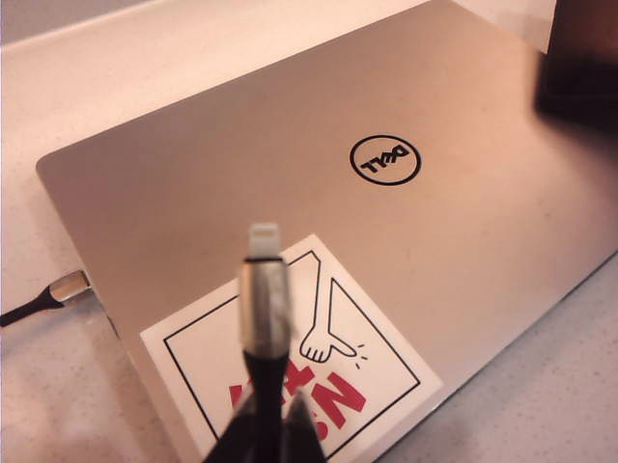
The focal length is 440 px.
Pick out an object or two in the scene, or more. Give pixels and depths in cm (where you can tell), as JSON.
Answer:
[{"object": "round logo", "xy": [385, 160], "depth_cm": 24.9}, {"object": "white sticker", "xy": [319, 377], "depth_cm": 17.7}, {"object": "charging cable", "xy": [265, 310]}]

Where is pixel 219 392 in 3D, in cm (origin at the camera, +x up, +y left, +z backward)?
(-6.3, 3.8, -17.3)

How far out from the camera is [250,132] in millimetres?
262

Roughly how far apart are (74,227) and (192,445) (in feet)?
0.41

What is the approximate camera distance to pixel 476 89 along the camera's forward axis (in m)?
0.29

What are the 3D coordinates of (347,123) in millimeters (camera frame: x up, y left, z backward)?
(66, -18, -267)

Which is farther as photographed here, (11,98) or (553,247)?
(11,98)

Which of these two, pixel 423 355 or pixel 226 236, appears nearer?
pixel 423 355

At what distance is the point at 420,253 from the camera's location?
0.21 meters

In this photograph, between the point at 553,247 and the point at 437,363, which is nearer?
the point at 437,363

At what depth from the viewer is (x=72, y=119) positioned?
0.30 m

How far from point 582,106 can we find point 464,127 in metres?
0.08

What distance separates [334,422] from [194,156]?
0.527 ft

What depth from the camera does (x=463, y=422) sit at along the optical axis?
0.611ft

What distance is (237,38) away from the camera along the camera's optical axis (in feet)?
1.18

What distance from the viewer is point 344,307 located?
19.5 cm

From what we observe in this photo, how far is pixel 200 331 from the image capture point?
188mm

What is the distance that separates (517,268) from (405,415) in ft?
0.29
